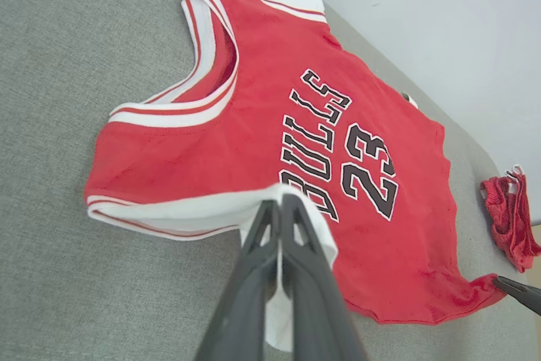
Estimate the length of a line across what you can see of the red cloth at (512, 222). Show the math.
Real span ≈ 16.2 cm
Edges: (501, 177), (524, 271)
Span in pixels = √((524 - 501)² + (271 - 177)²) = 97 px
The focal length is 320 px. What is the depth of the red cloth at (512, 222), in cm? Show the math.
Depth = focal length × real span / span in pixels = 320 × 16.2 / 97 = 53.4 cm
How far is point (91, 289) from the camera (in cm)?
17.6
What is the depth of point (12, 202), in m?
0.163
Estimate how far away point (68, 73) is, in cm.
19.0
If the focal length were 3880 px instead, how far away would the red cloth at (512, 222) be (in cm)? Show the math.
Depth = focal length × real span / span in pixels = 3880 × 16.2 / 97 = 648.0 cm
